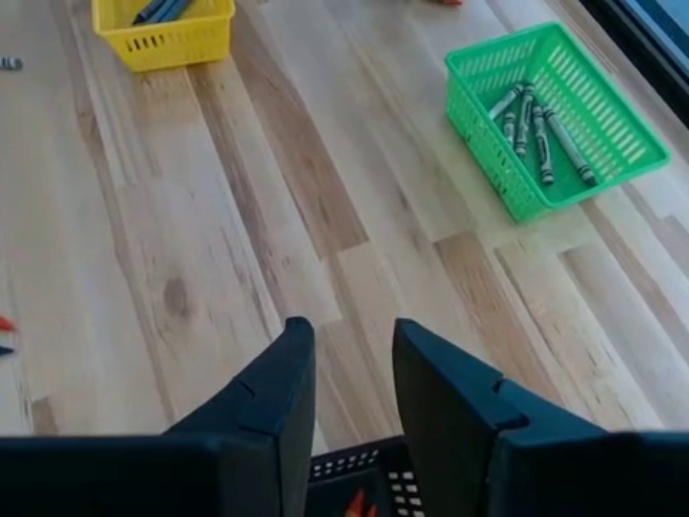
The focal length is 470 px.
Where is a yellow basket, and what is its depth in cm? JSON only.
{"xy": [190, 40], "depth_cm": 39.7}
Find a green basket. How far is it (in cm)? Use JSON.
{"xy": [538, 56], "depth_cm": 40.6}
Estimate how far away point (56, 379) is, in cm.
31.8
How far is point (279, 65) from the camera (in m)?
0.433
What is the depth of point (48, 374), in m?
0.319
